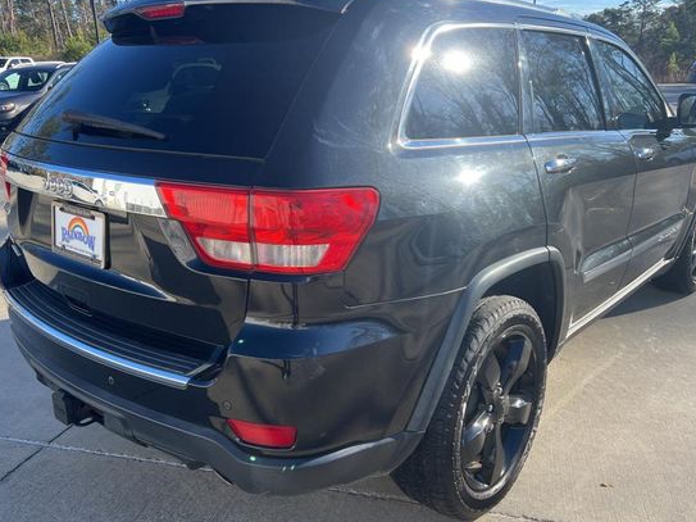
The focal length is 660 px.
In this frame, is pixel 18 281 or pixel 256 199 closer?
pixel 256 199

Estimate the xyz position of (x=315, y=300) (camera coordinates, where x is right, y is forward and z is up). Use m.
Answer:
(-0.08, 1.76, -0.11)

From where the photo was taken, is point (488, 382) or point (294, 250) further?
point (488, 382)

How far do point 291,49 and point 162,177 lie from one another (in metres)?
0.55

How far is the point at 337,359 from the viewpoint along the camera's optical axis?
179 centimetres

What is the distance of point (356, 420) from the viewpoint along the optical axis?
6.24 feet

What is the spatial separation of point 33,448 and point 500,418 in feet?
6.74

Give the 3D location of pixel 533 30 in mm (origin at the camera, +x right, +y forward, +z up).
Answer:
(767, 2714, 952)

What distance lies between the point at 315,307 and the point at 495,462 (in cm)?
117

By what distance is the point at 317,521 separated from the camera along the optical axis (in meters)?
2.50

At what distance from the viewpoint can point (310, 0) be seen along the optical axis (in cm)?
201

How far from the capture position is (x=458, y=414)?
2.19 metres

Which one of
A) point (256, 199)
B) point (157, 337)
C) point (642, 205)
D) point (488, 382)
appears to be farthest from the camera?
point (642, 205)

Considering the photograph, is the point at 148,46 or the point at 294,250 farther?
the point at 148,46

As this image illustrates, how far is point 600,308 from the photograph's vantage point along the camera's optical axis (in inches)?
130

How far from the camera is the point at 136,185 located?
190 centimetres

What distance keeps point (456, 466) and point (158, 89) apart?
1620mm

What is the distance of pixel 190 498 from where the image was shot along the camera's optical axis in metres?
2.63

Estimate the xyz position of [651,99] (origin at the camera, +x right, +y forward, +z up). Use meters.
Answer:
(1.78, 3.84, 0.95)

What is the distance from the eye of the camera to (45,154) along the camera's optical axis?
2.25m

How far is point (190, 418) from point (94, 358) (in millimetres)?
422

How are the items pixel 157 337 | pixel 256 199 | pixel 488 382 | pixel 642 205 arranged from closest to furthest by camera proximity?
pixel 256 199, pixel 157 337, pixel 488 382, pixel 642 205

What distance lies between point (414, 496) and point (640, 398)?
157cm
